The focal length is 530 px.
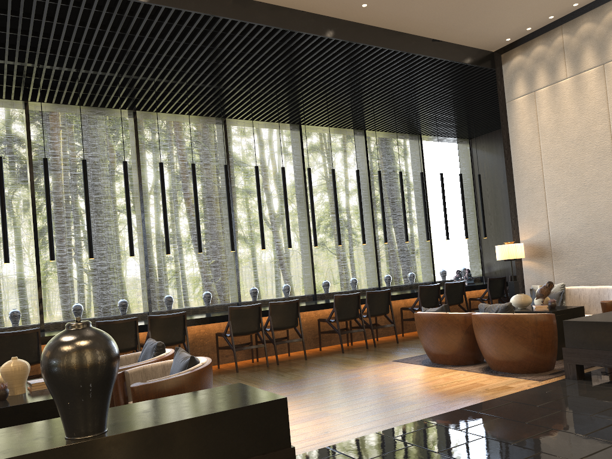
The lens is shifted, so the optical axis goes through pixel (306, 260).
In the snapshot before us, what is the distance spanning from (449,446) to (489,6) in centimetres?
547

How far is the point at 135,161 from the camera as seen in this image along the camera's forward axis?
325 inches

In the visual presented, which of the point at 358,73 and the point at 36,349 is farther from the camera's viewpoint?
the point at 358,73

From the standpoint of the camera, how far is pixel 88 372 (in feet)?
6.94

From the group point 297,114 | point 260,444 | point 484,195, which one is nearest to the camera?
point 260,444

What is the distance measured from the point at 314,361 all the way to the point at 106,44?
4612 mm

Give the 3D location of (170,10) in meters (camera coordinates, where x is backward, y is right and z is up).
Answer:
(-5.41, -1.39, 2.56)

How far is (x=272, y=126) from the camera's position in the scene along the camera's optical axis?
31.3 ft

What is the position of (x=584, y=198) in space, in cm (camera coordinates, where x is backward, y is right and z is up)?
(-679, 357, 80)

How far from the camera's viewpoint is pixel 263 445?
2.51 metres

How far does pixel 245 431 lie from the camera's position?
97.3 inches

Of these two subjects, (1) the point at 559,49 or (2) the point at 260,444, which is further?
(1) the point at 559,49

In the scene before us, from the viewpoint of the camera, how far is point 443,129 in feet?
36.1

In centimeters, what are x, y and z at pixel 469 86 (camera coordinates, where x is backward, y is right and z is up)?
(-852, 263, 280)

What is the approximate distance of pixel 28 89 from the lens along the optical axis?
295 inches

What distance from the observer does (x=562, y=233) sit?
7.08 m

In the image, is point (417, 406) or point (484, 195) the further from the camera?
point (484, 195)

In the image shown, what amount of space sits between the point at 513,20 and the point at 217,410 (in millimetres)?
6580

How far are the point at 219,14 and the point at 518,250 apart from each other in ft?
16.0

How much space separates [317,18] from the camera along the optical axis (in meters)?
6.23

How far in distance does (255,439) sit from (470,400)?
2.38 metres

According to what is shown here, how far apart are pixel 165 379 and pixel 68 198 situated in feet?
61.1

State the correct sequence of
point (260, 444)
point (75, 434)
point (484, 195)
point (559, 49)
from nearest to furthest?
point (75, 434)
point (260, 444)
point (559, 49)
point (484, 195)
